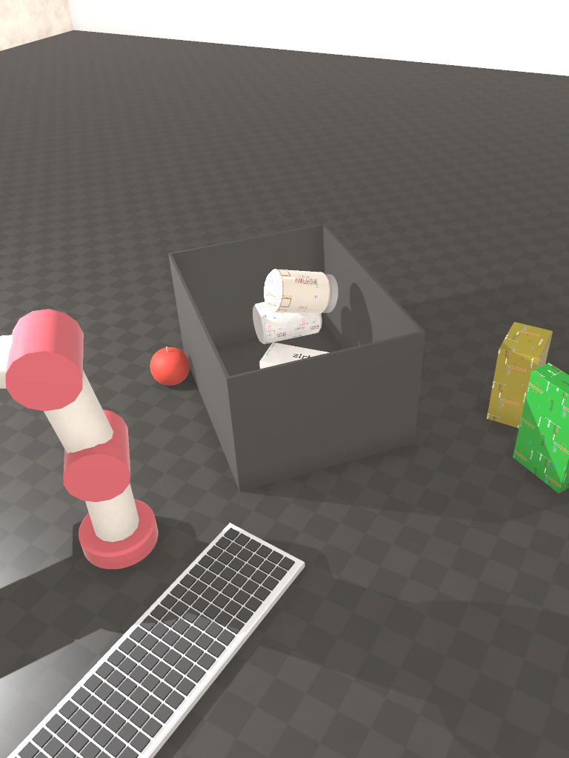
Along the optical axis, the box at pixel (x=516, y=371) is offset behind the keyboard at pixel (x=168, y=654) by 0.26 m.
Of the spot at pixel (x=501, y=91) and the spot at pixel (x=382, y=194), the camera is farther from the spot at pixel (x=501, y=91).
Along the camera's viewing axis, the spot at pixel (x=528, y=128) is 2.35 m out.
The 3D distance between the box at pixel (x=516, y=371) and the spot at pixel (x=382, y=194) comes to 1.00 m.
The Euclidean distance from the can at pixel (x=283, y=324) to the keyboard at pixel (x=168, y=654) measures 0.59 m.
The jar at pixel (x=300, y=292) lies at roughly 1.16 m from the camera.
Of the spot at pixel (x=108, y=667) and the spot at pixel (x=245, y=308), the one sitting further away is the spot at pixel (x=245, y=308).
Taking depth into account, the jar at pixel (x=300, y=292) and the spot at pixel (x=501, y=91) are 2.00 m apart.
